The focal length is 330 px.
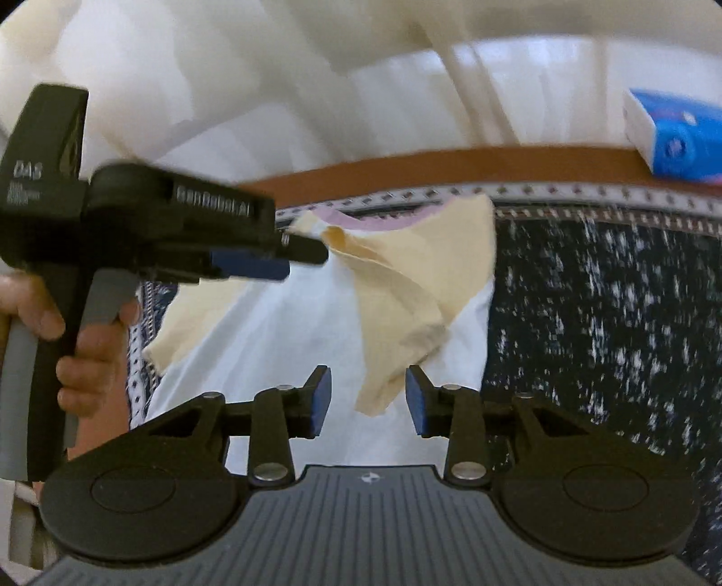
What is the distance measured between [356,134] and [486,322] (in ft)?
1.00

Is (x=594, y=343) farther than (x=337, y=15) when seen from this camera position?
No

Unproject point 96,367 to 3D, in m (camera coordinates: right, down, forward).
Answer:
(-0.130, 0.035, 0.119)

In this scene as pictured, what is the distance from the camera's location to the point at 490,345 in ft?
0.65

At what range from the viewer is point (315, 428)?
0.291ft

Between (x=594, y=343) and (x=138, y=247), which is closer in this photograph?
(x=138, y=247)

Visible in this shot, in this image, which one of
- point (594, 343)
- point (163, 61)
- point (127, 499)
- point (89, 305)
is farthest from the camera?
point (163, 61)

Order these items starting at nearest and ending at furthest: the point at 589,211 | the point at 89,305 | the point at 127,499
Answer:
the point at 127,499, the point at 89,305, the point at 589,211

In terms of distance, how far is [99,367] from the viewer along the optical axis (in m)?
0.12

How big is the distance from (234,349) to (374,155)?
0.29m

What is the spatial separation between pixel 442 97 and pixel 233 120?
0.966ft

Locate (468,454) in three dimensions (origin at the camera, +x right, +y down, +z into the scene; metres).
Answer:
(0.020, 0.033, 0.061)

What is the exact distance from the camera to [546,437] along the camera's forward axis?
6.2cm

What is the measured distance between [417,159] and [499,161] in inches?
3.85

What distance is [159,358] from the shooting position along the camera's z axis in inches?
11.28

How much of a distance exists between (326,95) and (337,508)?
0.41 meters

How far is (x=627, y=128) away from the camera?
0.26 meters

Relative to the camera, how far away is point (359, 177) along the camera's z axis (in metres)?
0.38

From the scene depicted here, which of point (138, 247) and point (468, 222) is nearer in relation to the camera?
point (138, 247)

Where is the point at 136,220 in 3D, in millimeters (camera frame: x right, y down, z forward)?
(-94, -30, 110)

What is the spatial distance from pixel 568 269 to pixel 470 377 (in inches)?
4.09

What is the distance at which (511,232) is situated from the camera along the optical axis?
243mm

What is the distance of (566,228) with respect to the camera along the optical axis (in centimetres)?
22.4
